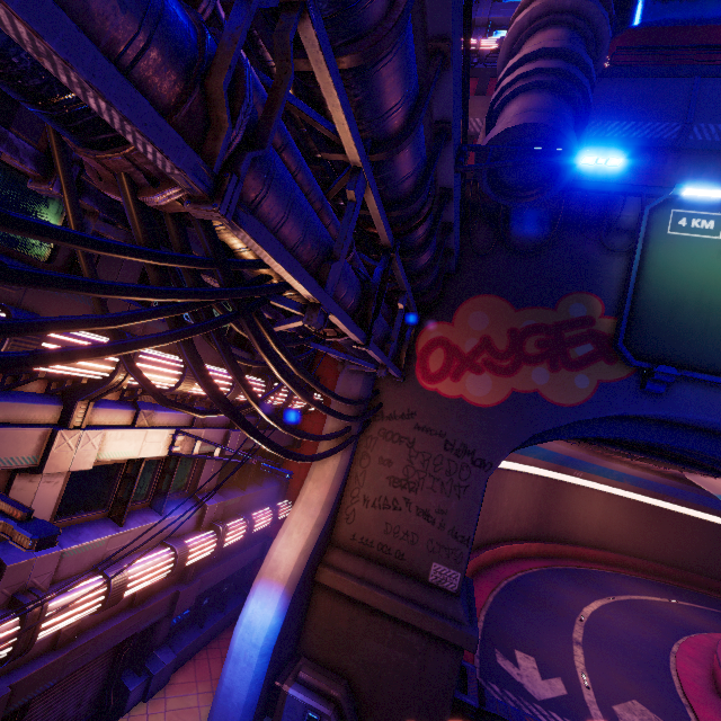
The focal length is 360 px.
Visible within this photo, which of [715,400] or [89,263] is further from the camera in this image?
[715,400]

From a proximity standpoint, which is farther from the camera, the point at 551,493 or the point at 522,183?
the point at 551,493

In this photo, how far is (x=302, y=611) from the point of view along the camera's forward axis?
1161 centimetres

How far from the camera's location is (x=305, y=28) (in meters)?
3.54

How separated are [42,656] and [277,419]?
6.76 m

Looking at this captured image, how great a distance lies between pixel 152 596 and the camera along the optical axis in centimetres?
978

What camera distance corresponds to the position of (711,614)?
3334 centimetres

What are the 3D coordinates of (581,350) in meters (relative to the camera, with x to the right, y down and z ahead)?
(7.33, -0.32, 11.94)

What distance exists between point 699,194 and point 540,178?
5065 millimetres

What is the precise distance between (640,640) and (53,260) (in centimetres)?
3534

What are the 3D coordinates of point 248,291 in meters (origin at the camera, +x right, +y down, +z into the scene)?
(-1.29, -0.80, 4.15)

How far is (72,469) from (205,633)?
9454mm

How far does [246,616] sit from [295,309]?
8713mm

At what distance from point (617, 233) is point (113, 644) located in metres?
18.8

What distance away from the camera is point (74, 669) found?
7.70 metres

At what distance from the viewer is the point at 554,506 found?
37812 mm

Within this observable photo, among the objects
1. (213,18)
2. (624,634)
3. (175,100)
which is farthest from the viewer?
(624,634)

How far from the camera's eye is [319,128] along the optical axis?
5230 millimetres

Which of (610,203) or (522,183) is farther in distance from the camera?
(610,203)

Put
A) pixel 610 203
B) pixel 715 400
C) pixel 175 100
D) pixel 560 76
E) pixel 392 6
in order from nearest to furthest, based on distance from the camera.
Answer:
pixel 175 100, pixel 392 6, pixel 560 76, pixel 715 400, pixel 610 203

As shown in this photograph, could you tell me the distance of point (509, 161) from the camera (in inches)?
305

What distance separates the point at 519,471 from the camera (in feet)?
110

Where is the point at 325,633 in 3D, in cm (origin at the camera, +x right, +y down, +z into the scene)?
(-117, 903, 1191)
